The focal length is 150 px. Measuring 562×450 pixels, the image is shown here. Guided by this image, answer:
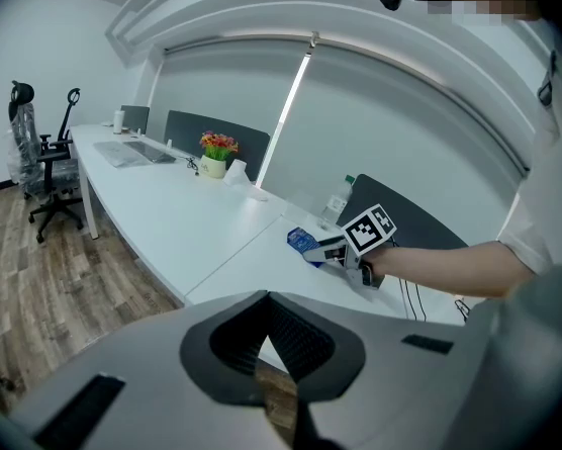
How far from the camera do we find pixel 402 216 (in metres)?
0.548

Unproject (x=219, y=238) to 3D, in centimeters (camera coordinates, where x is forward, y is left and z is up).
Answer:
(30.4, 12.8, -2.8)

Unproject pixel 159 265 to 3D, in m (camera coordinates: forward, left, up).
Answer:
(0.187, 0.183, -0.064)

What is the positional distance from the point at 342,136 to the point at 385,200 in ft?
1.538

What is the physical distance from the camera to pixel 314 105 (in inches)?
29.99

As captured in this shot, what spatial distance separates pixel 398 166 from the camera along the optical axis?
0.718 m

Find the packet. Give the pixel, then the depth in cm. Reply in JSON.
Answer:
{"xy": [299, 239], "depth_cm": 41.4}

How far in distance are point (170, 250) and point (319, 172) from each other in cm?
86.1

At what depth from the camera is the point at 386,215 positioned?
287 millimetres

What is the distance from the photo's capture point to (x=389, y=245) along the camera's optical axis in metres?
0.282

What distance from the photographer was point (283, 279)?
281 mm

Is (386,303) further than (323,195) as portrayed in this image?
No

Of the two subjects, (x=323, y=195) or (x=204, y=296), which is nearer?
(x=204, y=296)

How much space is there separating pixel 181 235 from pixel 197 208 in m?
0.121

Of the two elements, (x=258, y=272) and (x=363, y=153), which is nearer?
(x=258, y=272)

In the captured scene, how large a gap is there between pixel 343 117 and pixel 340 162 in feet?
0.860

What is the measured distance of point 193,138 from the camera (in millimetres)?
724

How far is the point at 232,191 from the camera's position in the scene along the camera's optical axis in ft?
1.822
